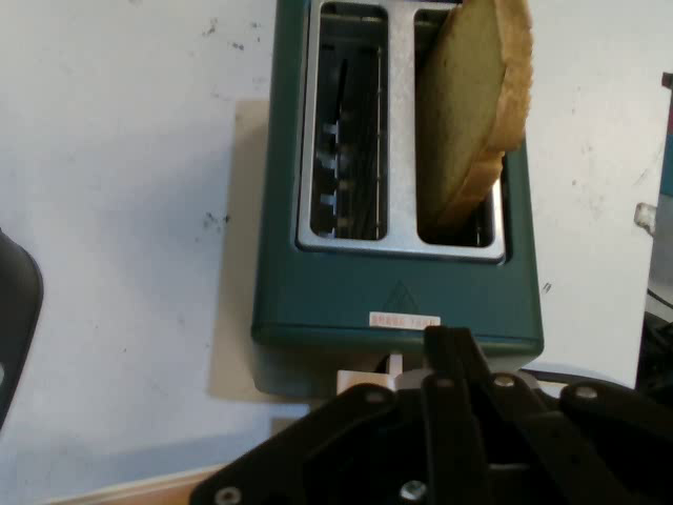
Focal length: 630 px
- lens-to-spot at pixel (495, 293) distance: 27.0 cm.
- range the spot at pixel (82, 189) to the spot at pixel (495, 233): 30.0 cm.
- camera range to the spot at pixel (120, 187): 45.0 cm.
- nearest pick (the spot at pixel (82, 189), the spot at pixel (439, 125)): The spot at pixel (439, 125).
- nearer the camera, the spot at pixel (199, 143) or the spot at pixel (90, 481): The spot at pixel (90, 481).
- the spot at pixel (495, 233) depth value: 28.0 cm.
